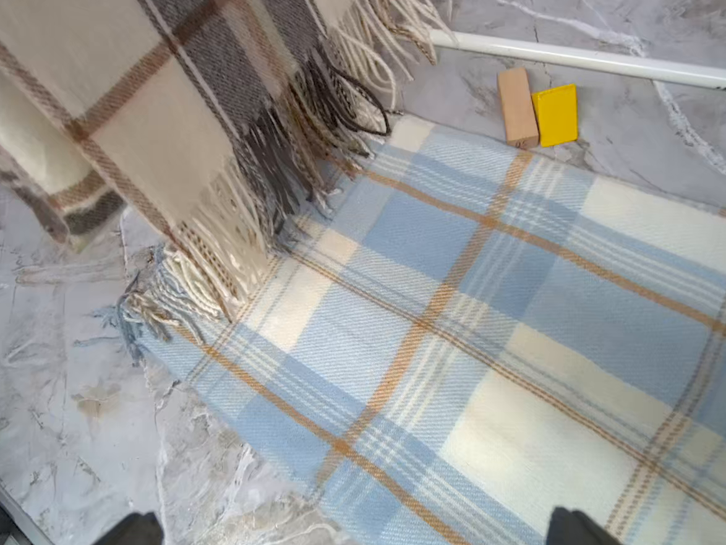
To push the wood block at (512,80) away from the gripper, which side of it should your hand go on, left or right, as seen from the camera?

Left

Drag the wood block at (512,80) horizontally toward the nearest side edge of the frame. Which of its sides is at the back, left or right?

Left

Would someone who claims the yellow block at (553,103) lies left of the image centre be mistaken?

Yes

